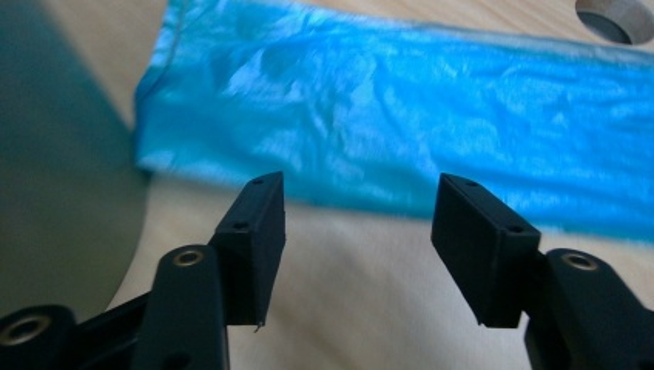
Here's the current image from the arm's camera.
- estimated 3D distance, the blue plastic bag near (x=431, y=122) to the spot at (x=122, y=346): 15.5 cm
- the blue plastic bag near (x=431, y=122) depth value: 17.0 cm
- the spot at (x=122, y=346)/the spot at (x=583, y=245) farther from lens: the spot at (x=583, y=245)
- sensor-to-spot at (x=580, y=199) distance: 15.6 cm
- point-to-point distance the spot at (x=583, y=245)–the spot at (x=127, y=174): 20.1 cm
